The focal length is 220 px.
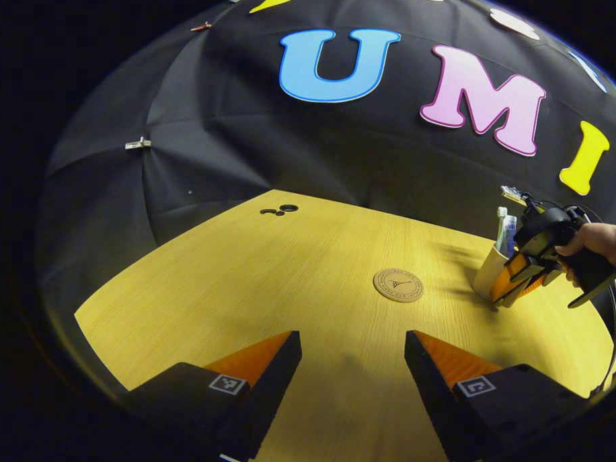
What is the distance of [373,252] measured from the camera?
0.399m

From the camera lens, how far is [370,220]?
534 millimetres

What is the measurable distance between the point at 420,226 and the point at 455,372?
20.69 inches

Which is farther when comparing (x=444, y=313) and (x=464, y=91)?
(x=464, y=91)

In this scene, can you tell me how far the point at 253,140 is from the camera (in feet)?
1.900

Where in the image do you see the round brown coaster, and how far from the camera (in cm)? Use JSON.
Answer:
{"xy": [398, 286], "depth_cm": 30.6}

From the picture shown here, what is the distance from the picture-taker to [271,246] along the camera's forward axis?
39.8 centimetres

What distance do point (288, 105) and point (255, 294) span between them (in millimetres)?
525

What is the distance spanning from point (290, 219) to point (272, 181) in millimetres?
221

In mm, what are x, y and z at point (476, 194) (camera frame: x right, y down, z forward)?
(451, -125, 449)

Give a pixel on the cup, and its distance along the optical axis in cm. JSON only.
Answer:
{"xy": [486, 270], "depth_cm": 27.1}

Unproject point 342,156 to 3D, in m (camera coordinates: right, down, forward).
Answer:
(0.085, -0.228, 0.542)

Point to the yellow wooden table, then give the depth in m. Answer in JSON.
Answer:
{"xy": [276, 276], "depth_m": 0.321}

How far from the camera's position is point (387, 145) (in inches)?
18.96

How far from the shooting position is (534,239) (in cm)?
15.9

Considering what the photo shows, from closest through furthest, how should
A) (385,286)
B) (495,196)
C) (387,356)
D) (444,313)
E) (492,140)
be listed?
(387,356), (444,313), (385,286), (492,140), (495,196)

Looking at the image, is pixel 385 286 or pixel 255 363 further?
pixel 385 286

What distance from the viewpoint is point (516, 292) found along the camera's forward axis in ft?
0.658

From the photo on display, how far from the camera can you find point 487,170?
0.401 metres

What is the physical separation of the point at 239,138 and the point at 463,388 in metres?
0.716
